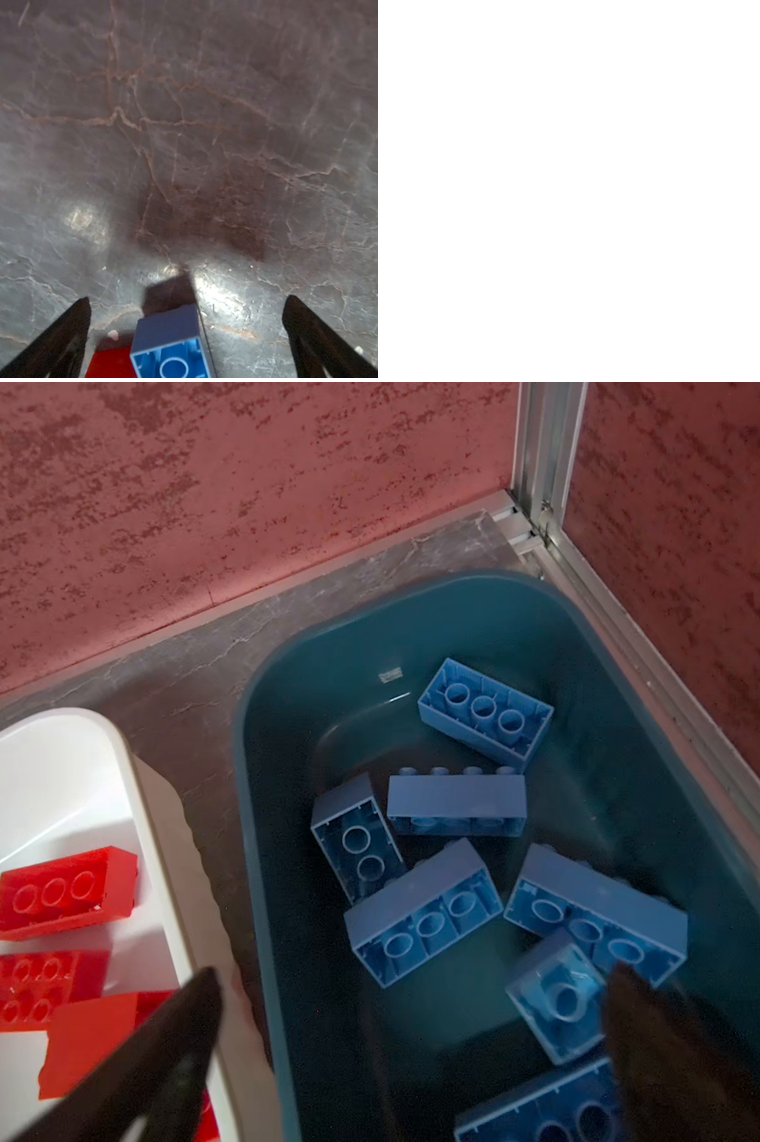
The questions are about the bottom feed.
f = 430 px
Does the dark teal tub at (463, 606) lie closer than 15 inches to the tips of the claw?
yes
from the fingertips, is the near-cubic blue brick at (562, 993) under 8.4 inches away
yes
